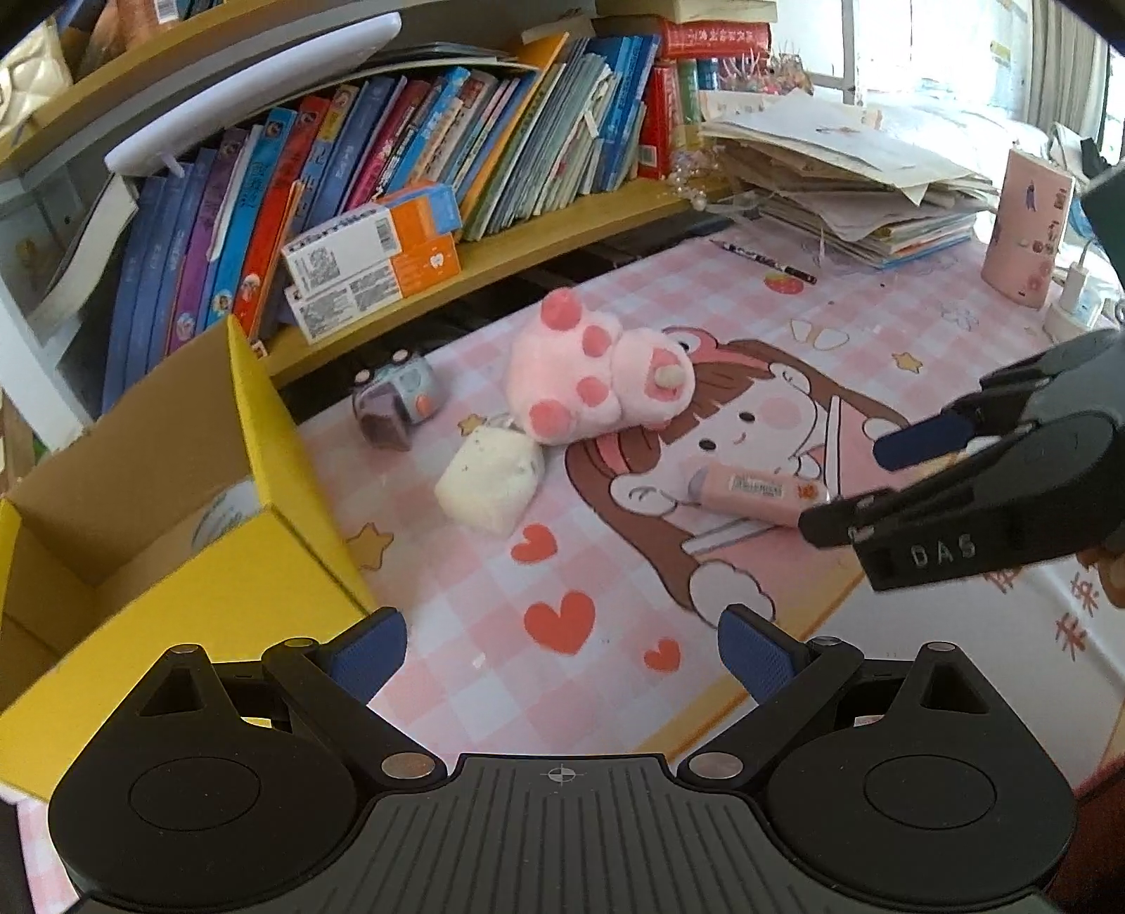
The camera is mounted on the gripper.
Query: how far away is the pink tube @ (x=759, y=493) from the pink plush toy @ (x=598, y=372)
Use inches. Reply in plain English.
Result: The distance from the pink plush toy @ (x=598, y=372) to the pink tube @ (x=759, y=493) is 4.2 inches.
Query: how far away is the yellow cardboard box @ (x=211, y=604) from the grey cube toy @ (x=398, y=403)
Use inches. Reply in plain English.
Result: The distance from the grey cube toy @ (x=398, y=403) to the yellow cardboard box @ (x=211, y=604) is 7.9 inches.
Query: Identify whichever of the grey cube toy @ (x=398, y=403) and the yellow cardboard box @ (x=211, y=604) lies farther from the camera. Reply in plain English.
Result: Comparing how far the grey cube toy @ (x=398, y=403) and the yellow cardboard box @ (x=211, y=604) are from the camera, the farther is the grey cube toy.
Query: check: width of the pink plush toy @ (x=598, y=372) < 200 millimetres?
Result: yes
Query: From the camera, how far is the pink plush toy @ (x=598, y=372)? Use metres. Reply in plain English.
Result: The pink plush toy @ (x=598, y=372) has a depth from the camera of 0.276 metres.
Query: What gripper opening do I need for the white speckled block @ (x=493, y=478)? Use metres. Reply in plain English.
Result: The white speckled block @ (x=493, y=478) measures 0.049 metres across.
